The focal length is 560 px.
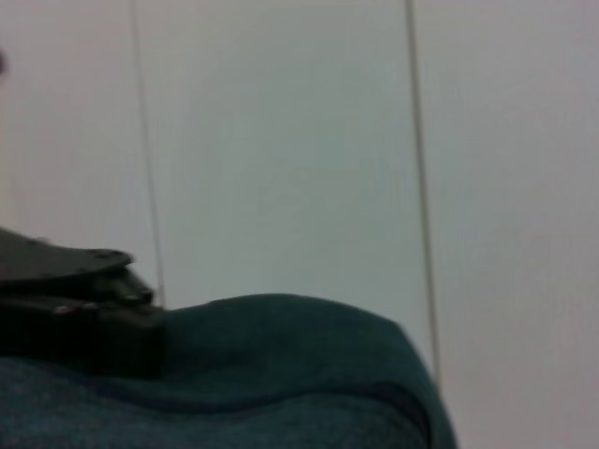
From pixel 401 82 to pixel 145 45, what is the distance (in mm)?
327

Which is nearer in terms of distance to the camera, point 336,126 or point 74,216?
point 336,126

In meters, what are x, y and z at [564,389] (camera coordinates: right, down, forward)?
(0.181, 0.114, 0.399)

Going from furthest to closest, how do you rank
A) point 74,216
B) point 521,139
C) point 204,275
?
point 74,216 > point 204,275 > point 521,139

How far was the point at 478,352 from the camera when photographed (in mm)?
435

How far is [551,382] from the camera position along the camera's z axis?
0.40m

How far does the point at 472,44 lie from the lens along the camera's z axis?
0.42 metres

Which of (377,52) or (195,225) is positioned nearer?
(377,52)

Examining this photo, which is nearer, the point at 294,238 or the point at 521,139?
the point at 521,139

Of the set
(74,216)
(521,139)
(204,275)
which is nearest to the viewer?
(521,139)

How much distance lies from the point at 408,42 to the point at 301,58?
0.341 ft

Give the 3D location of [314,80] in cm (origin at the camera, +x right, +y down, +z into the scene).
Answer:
(0.7, -13.0, 50.7)

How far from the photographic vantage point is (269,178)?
0.55 m

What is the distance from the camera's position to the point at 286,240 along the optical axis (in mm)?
542

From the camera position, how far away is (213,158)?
1.950ft

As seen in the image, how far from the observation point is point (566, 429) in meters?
0.40

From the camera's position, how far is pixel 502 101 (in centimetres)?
41.6

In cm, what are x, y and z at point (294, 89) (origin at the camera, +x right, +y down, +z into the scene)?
(-1.1, -12.6, 52.1)

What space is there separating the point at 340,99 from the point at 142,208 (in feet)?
0.99

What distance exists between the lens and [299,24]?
0.51 m

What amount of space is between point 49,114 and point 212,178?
0.33 metres

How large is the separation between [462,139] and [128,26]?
0.43m

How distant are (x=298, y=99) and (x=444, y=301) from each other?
0.22 metres
